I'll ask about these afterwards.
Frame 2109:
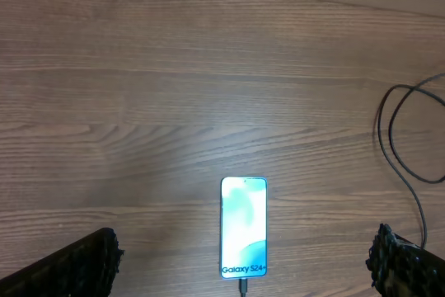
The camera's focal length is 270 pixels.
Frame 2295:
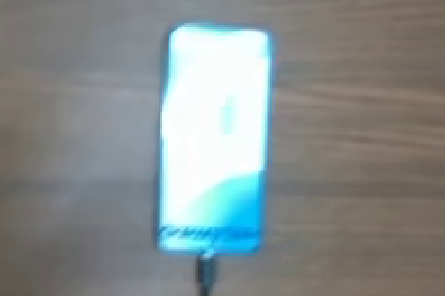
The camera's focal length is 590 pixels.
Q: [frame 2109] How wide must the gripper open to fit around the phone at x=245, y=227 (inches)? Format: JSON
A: {"value_in": 3.0}
